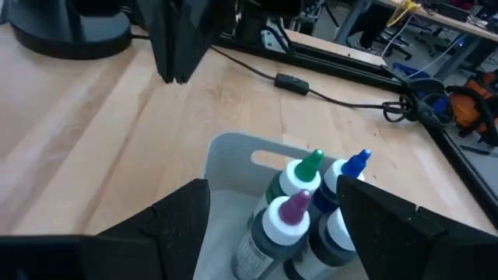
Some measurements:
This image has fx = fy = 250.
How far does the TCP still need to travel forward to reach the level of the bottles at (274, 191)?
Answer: 6.6 cm.
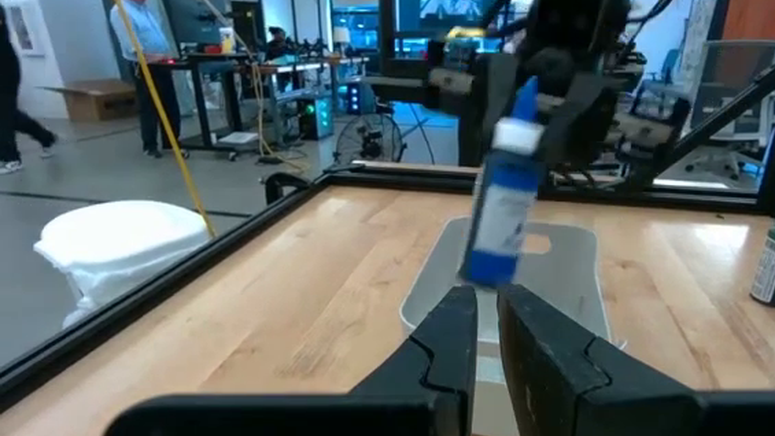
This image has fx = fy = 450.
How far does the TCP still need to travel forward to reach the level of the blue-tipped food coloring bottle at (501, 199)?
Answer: 13.9 cm.
